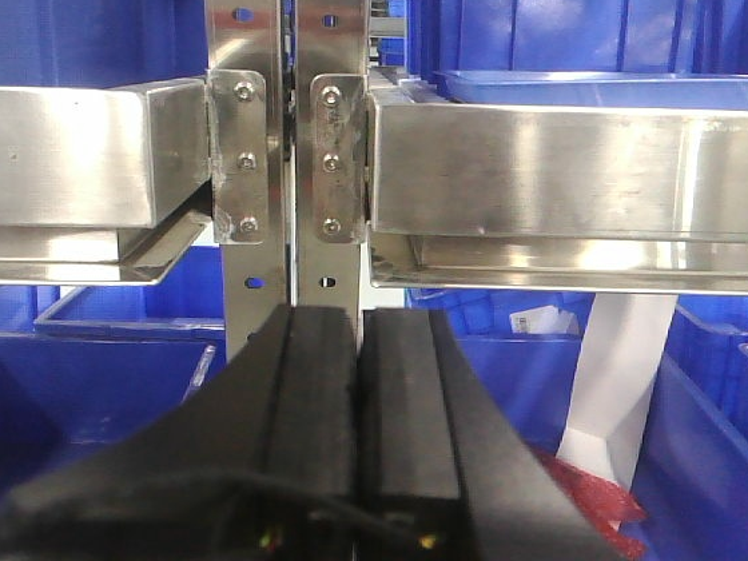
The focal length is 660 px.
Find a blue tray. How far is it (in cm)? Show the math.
Position in the image: (504, 10)
Edge pixels: (408, 17), (696, 13)
Size in pixels = √((696 − 408)² + (17 − 13)²) = 288 px
True size ≈ 35.0 cm
Depth = focal length × true size / size in pixels = 660 × 35.0 / 288 = 80.2 cm
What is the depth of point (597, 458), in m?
0.91
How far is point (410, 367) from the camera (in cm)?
9.4
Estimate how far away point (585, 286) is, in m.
0.34
